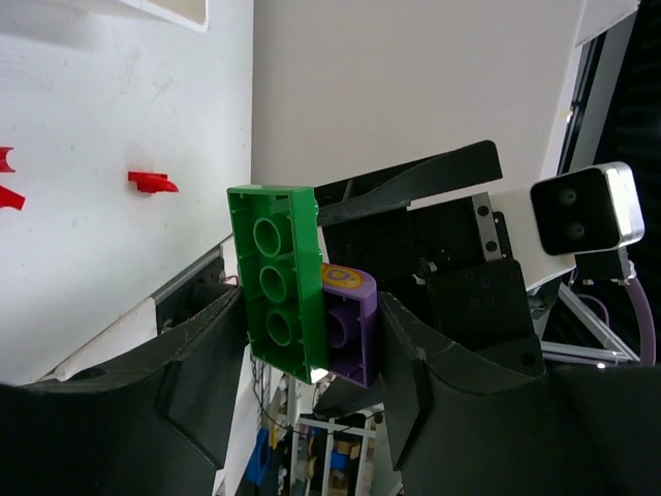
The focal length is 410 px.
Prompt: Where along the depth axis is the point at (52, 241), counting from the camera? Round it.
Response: Roughly 0.32 meters from the viewpoint.

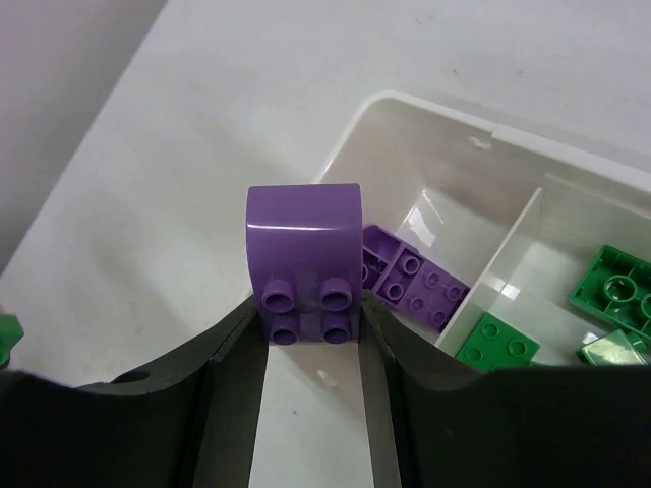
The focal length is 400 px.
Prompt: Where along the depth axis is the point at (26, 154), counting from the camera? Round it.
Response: Roughly 0.55 meters from the viewpoint.

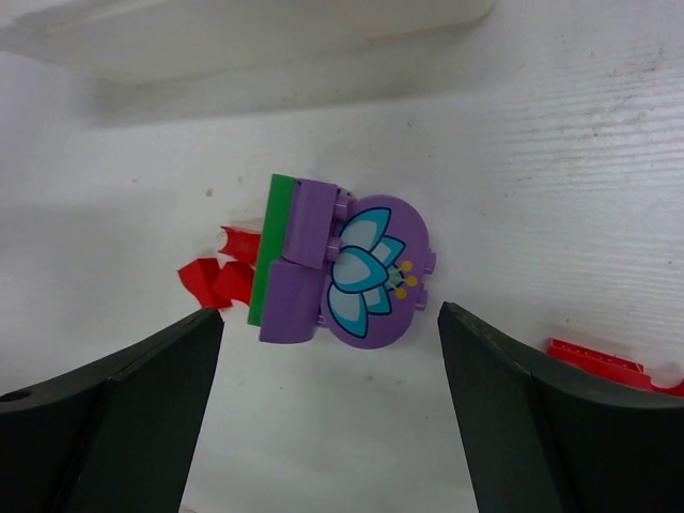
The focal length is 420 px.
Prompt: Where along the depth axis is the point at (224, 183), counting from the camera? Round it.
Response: Roughly 0.25 meters from the viewpoint.

